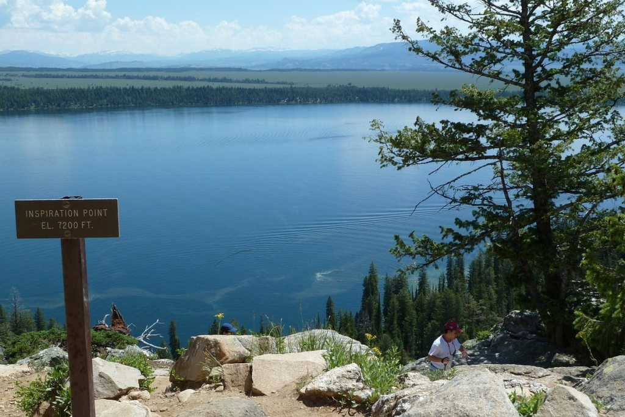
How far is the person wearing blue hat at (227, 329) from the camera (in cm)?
764.1
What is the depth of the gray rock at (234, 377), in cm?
552.7
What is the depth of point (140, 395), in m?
5.551
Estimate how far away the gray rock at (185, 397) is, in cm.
544.5
